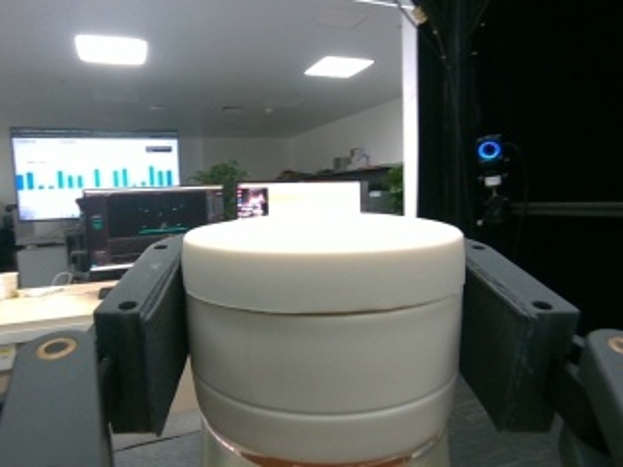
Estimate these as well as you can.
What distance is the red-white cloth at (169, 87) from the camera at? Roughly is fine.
can't see any red-white cloth
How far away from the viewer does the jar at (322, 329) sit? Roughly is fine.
6 cm
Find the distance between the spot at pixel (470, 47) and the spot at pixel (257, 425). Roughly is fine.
137 cm
